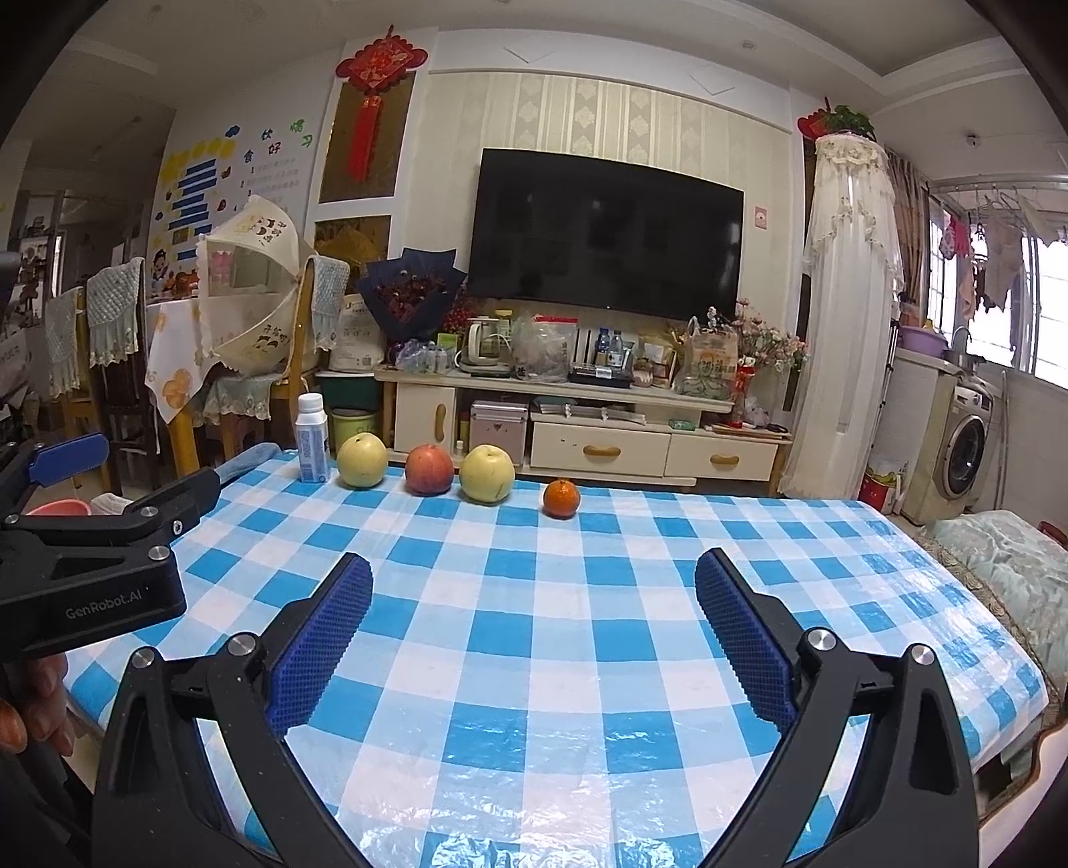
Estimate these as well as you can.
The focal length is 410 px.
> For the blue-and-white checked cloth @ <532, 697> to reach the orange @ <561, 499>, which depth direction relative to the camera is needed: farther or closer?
farther
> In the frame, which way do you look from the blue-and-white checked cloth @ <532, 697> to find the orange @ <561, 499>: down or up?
up
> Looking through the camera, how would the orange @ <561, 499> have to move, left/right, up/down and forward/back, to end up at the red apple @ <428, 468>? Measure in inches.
7.5 left, then 1.6 up, then 0.6 forward
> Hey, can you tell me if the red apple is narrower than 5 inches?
Yes
